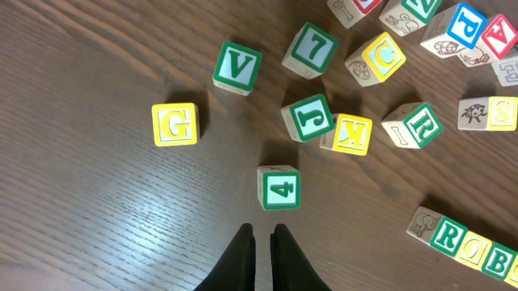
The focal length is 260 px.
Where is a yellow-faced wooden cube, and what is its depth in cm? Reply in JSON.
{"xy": [175, 116], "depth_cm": 18.9}
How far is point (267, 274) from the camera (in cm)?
24.3
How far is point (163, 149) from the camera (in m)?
0.220
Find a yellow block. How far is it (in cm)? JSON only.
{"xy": [475, 246], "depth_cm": 23.8}
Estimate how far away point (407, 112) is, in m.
0.225
